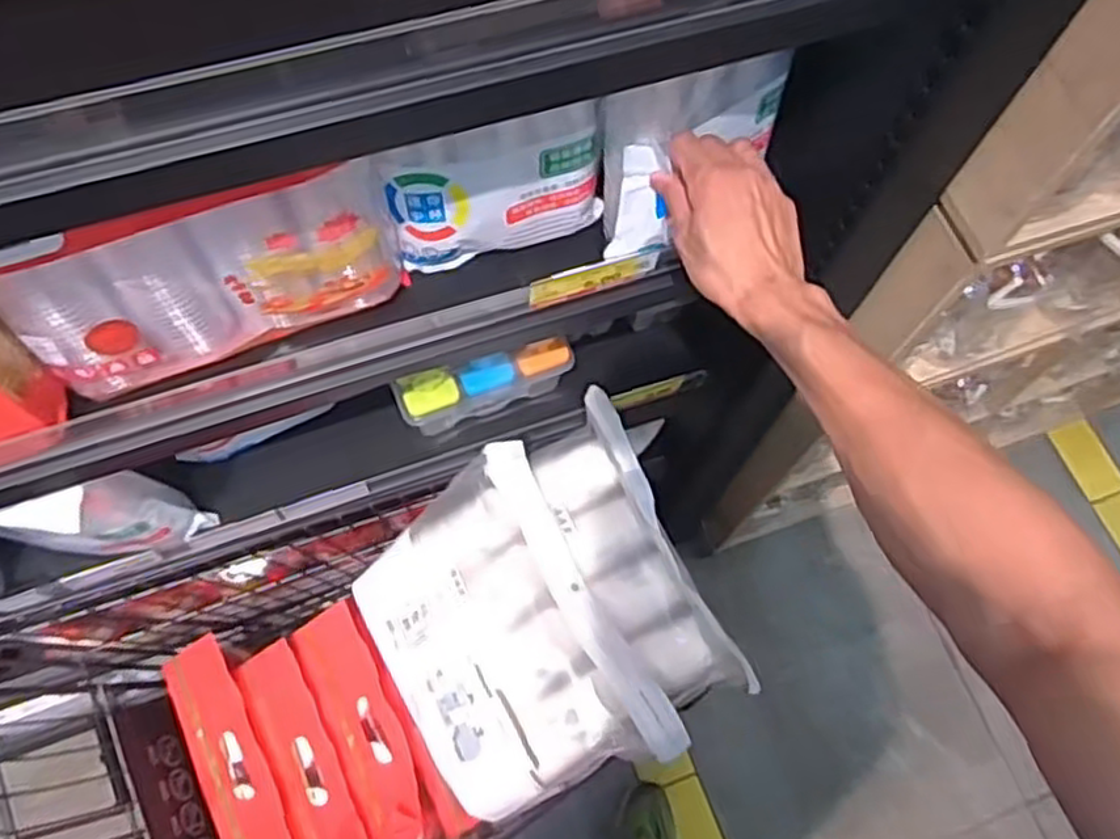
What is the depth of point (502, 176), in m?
0.64
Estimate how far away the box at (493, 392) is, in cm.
94.6
